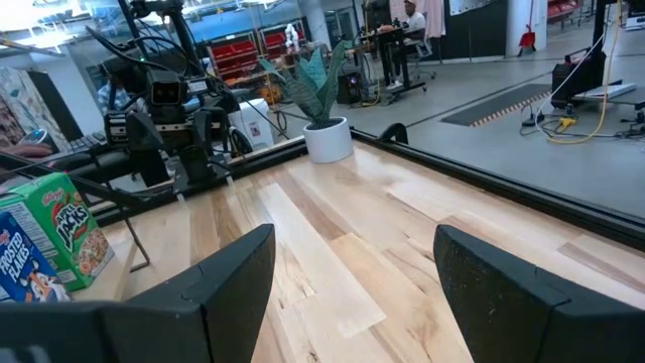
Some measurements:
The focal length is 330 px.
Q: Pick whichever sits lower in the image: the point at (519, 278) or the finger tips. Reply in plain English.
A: In the image, the point at (519, 278) appears lower than the finger tips.
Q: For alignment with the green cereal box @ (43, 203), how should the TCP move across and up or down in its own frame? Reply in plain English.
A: Go 316 mm to the left and 86 mm down.
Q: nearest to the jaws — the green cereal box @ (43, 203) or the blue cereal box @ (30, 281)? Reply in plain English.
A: the blue cereal box
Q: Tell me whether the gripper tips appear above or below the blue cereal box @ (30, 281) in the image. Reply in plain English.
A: In the image, the gripper tips are above the blue cereal box @ (30, 281).
